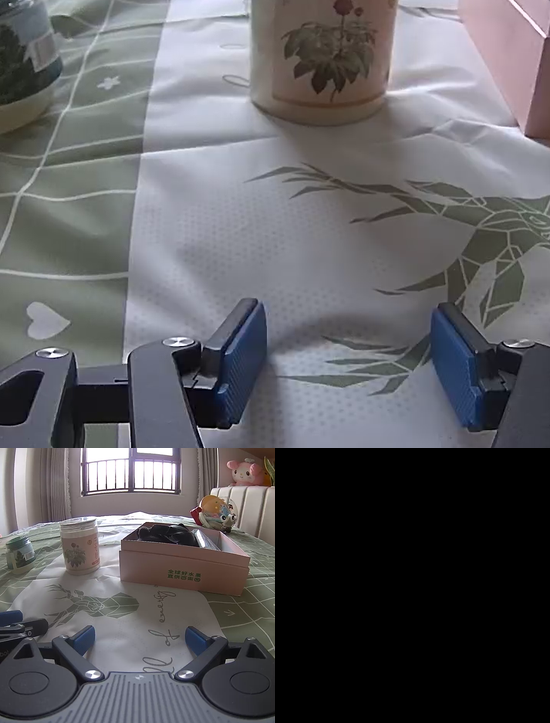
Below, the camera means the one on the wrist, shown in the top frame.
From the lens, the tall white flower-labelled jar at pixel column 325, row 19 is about 24.3 cm away.
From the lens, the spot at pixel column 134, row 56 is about 34.4 cm away.
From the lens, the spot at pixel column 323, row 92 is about 26.6 cm away.
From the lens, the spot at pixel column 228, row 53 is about 34.5 cm away.
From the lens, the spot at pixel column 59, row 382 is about 8.7 cm away.
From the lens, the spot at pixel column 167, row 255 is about 19.2 cm away.
